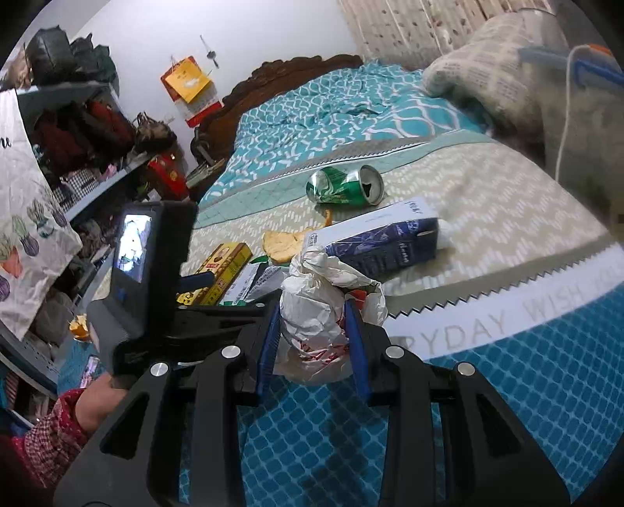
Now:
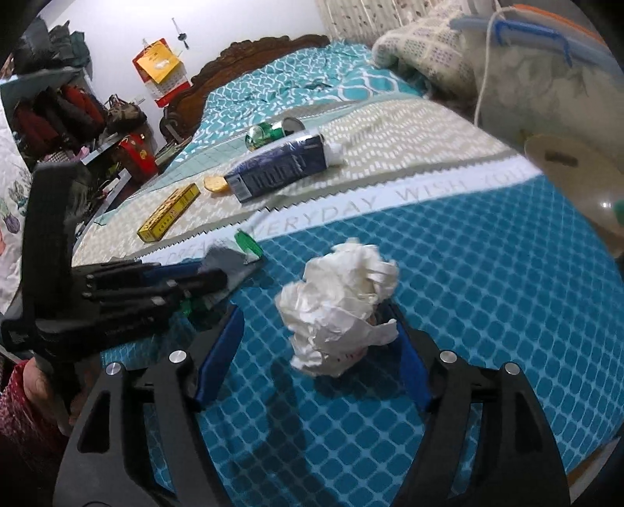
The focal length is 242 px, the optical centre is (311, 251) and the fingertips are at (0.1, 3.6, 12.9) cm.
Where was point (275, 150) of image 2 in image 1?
[376, 233]
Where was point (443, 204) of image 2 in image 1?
[567, 324]
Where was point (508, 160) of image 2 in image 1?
[608, 250]
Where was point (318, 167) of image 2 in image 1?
[426, 257]
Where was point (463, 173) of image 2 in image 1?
[577, 274]
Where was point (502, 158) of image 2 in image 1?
[604, 248]
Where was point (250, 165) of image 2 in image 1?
[340, 250]
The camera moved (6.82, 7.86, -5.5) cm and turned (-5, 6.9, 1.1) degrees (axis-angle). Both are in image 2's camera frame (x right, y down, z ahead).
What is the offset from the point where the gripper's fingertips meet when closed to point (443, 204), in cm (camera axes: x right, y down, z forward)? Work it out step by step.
Same point in image 1: (567, 324)
Lens distortion: too large to triangulate
Depth ≈ 17.0 cm
Right of the camera ≈ 10.6 cm
Down from the camera ≈ -3.8 cm
Offset = (right, down, depth) - fingertips = (10.6, -3.8, 17.0) - (0.1, 3.6, 12.9) = (10.5, -7.4, 4.1) cm
Is that point where the fingertips would close? no
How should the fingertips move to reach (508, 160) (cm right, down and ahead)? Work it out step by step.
Same point in image 1: (608, 250)
Lens distortion: too large to triangulate
Depth ≈ 17.3 cm
Right of the camera ≈ 20.4 cm
Down from the camera ≈ -9.4 cm
Offset = (right, down, depth) - fingertips = (20.4, -9.4, 17.3) - (0.1, 3.6, 12.9) = (20.3, -13.0, 4.4) cm
Is that point where the fingertips would close? no
